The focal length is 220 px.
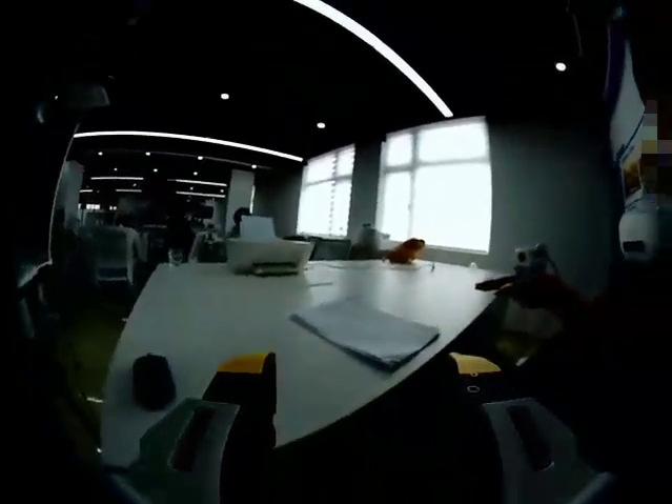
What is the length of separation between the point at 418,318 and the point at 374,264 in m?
1.103

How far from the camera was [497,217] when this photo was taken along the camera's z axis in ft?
6.382

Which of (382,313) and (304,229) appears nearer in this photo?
(382,313)

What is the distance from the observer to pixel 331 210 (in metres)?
4.100

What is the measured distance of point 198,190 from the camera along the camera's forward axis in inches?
219.01

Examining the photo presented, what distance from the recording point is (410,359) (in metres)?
0.339

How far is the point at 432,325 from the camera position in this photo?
49.2cm

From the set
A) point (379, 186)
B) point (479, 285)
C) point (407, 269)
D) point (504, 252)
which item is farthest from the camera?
point (379, 186)

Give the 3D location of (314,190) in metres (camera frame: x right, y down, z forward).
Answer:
(-0.453, -1.281, 4.552)

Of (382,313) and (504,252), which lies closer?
(382,313)

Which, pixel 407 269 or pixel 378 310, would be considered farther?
pixel 407 269

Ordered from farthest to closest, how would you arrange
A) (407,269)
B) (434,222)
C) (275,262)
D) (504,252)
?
(434,222), (504,252), (407,269), (275,262)

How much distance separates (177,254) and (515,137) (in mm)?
3239

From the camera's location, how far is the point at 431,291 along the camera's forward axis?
33.80 inches

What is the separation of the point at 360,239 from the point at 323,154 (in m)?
2.434

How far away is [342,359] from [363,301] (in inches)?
13.82

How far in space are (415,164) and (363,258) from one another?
1516mm

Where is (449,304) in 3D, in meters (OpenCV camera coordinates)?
(0.387, 0.182, 0.675)

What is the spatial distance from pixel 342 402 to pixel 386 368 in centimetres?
11.0

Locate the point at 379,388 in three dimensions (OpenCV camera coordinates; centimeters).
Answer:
(5.6, 18.8, 26.0)

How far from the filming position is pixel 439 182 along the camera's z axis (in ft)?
8.348

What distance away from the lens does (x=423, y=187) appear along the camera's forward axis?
273.1 cm

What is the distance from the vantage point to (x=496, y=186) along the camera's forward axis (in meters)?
1.929
